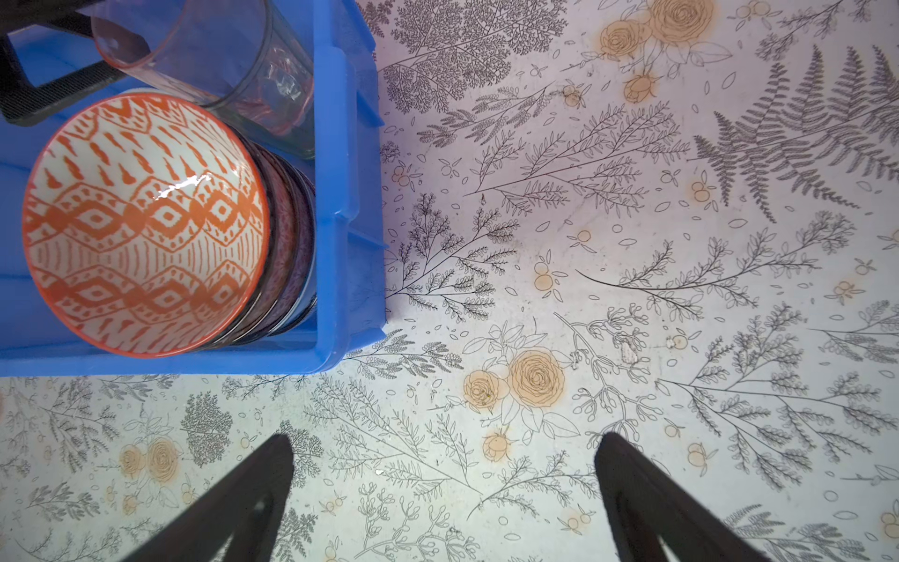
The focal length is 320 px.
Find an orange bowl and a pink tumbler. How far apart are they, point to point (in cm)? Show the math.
Orange bowl: at (141, 224), depth ≈ 18.7 cm
Pink tumbler: at (233, 59), depth ≈ 17.9 cm
Offset in the image plane ≈ 10.5 cm
Depth offset = 18.7 - 17.9 = 0.8 cm
Distance = sqrt(offset in the image plane^2 + depth offset^2) = sqrt(10.5^2 + 0.8^2) = 10.5 cm
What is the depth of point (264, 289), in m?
0.157
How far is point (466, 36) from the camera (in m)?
0.263
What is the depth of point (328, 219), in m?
0.168
